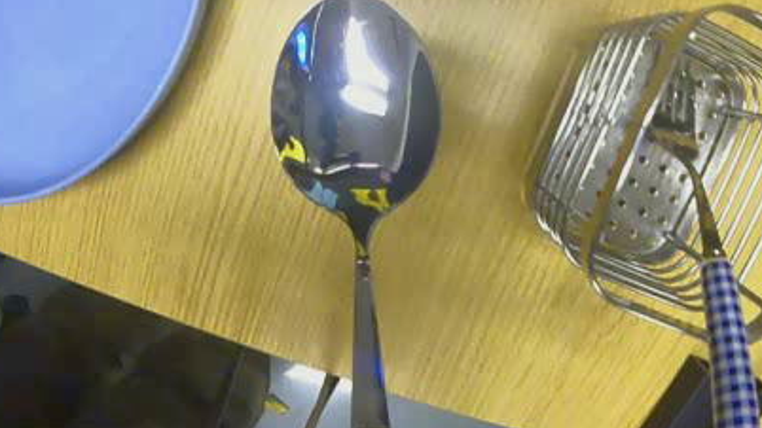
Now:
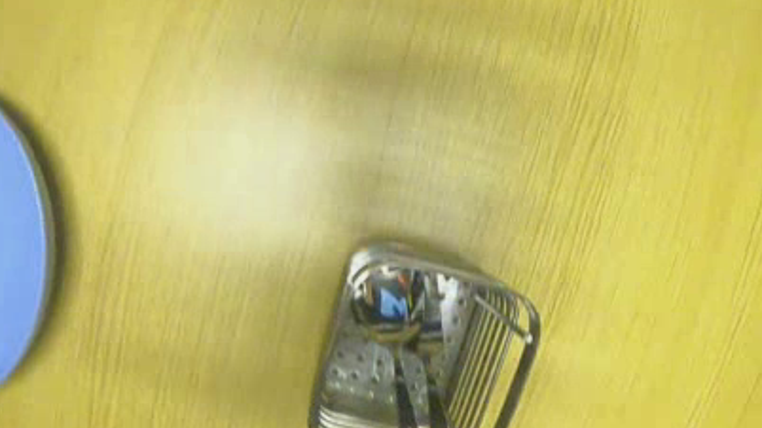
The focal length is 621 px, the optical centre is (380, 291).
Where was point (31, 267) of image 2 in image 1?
[166, 31]
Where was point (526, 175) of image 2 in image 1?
out of view
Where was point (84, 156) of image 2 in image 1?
out of view
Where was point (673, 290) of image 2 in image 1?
out of view
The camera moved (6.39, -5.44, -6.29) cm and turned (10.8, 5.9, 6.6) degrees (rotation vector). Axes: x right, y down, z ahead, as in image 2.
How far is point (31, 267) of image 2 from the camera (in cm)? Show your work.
In image 1: (166, 31)
Lens distortion: too large to triangulate
Estimated depth ~ 29.9 cm
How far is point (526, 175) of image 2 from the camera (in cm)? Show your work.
In image 1: out of view, so can't triangulate
Estimated depth ~ 32.2 cm
